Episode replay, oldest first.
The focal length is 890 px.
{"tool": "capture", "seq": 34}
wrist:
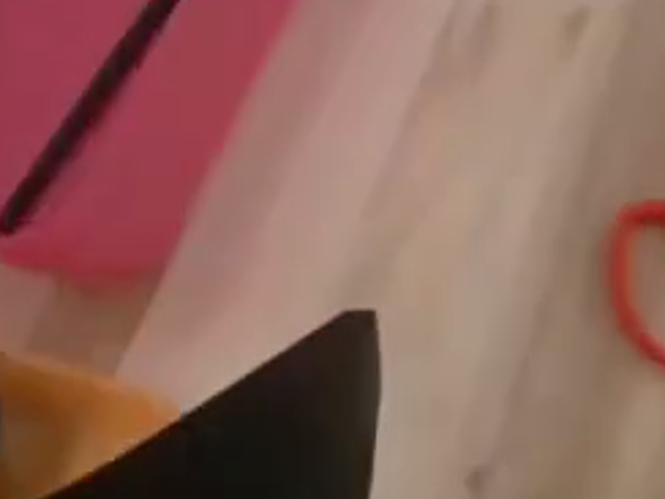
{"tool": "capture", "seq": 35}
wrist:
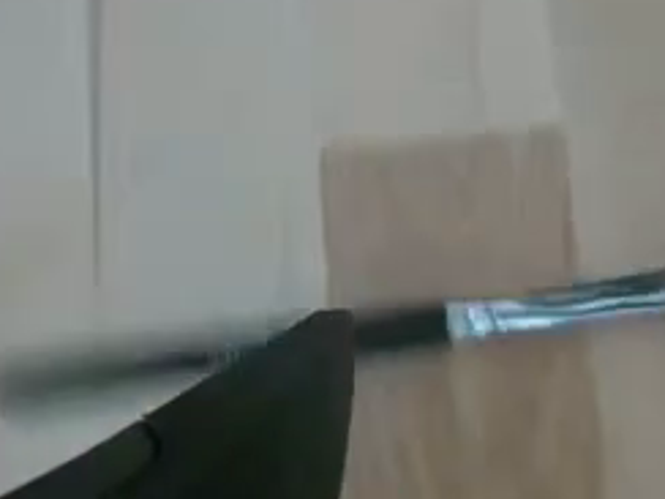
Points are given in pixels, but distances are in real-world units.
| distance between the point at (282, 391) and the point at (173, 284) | 8.6 cm |
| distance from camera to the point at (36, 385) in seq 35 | 16.7 cm |
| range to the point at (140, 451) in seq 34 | 7.4 cm |
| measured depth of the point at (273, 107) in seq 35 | 16.8 cm |
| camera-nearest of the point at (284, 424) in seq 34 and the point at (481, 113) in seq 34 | the point at (284, 424) in seq 34 |
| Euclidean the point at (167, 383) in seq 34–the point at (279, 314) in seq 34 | 3.3 cm |
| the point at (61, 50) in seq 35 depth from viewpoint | 17.6 cm |
